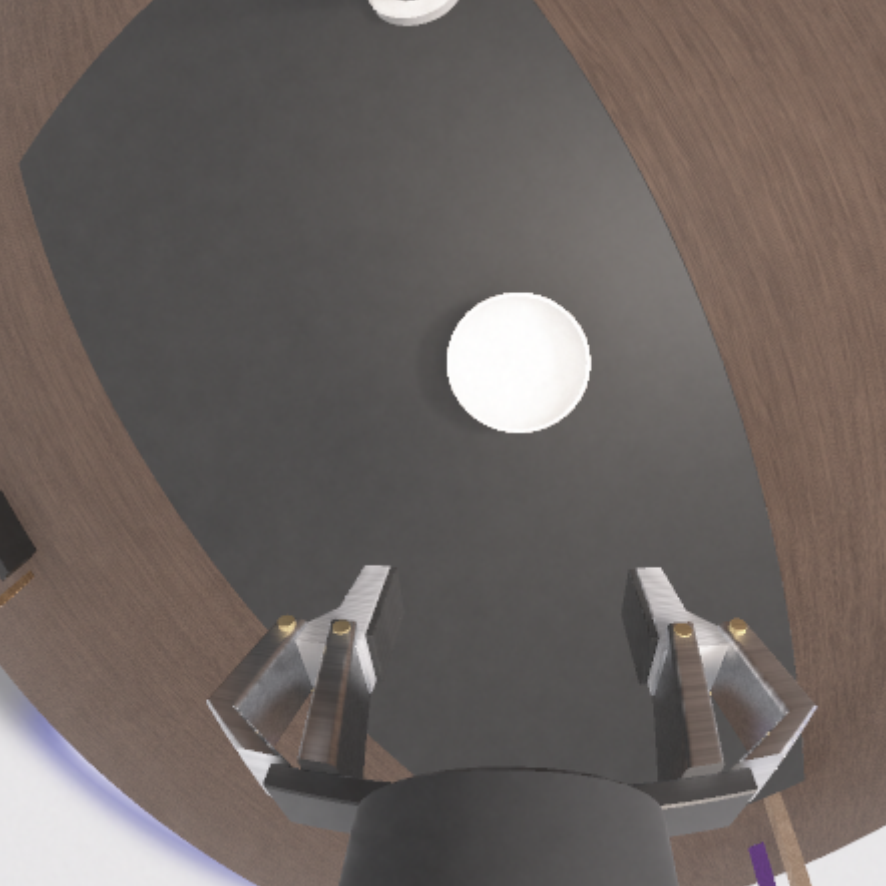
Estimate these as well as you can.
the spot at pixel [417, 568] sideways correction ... Left by 4.3in.
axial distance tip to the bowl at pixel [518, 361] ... 13.1in.
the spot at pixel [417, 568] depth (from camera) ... 21.3in.
